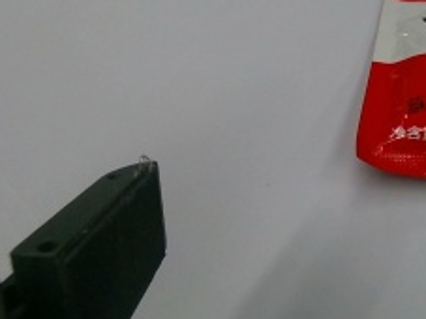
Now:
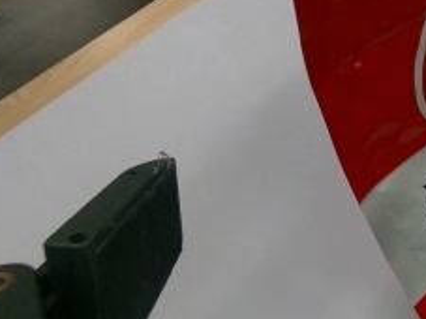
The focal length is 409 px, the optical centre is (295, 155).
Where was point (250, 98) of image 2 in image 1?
out of view
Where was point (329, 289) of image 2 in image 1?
[230, 159]
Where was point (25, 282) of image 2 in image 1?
on the gripper
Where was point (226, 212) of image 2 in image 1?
[114, 76]
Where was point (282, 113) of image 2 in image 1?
out of view
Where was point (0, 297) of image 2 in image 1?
on the gripper
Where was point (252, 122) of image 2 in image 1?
out of view
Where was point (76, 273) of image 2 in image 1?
on the gripper
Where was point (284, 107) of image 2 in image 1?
out of view
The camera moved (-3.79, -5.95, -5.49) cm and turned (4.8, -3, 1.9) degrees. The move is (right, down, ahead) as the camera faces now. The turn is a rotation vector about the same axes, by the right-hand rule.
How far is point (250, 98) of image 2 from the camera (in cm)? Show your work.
In image 1: out of view, so can't triangulate
Estimated depth ≈ 34.5 cm
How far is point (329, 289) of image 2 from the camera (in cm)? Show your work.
In image 1: (230, 159)
Lens distortion: small
Without the rotation = (230, 159) rotated by (-4.8, 3, -1.9) degrees = (252, 195)
Parallax in y = 195 - 289 = -94 px
Pixels from centre = 195 - 155 = 40 px
Depth = (focal length × move down - pixels from centre × move ahead) / parallax = (409 × (-5.95) - 40 × (-5.49)) / (-94) = (-2433.55 - (-219.6)) / (-94) = -2213.95 / (-94) = 23.6 cm
